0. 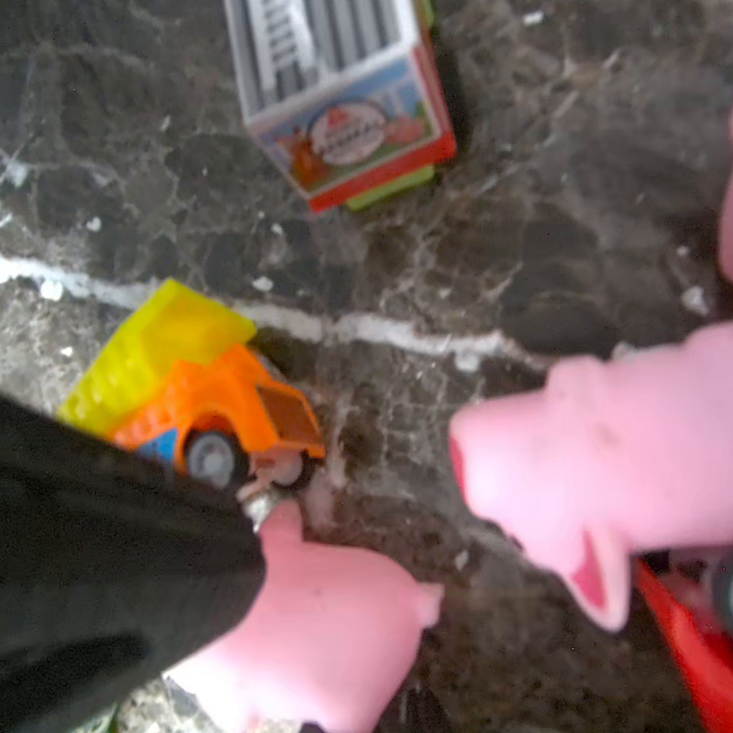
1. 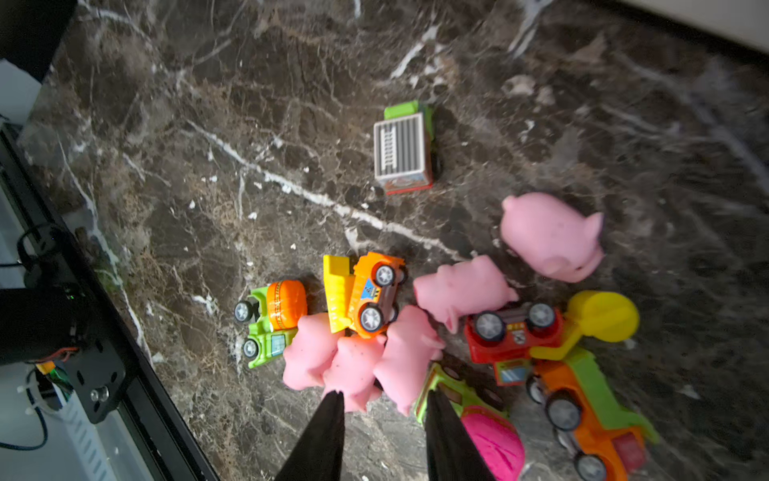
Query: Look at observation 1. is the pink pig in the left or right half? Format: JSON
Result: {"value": "right"}
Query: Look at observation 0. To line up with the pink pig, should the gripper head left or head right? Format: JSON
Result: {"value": "right"}
